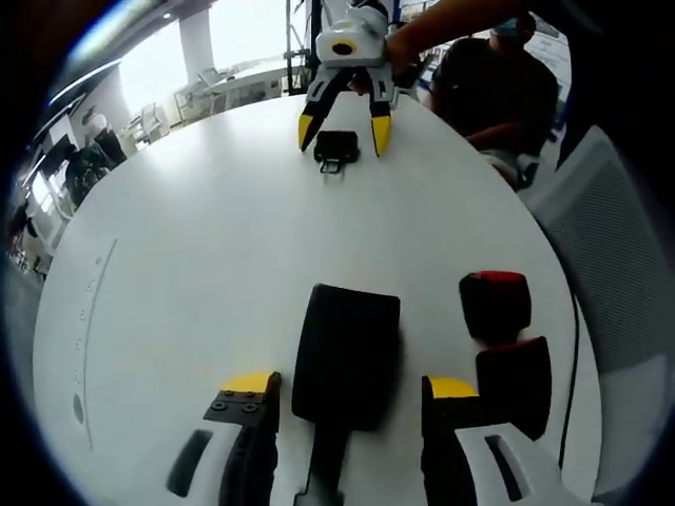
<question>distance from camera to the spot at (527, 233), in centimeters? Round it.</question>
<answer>19 cm</answer>
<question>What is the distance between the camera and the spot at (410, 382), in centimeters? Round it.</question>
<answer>12 cm</answer>
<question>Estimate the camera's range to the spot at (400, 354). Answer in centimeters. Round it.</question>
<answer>13 cm</answer>
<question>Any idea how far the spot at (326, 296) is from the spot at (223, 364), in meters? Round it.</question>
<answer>0.09 m</answer>
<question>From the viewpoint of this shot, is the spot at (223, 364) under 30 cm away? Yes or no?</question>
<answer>yes</answer>
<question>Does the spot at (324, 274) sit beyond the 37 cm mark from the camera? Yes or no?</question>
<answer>no</answer>
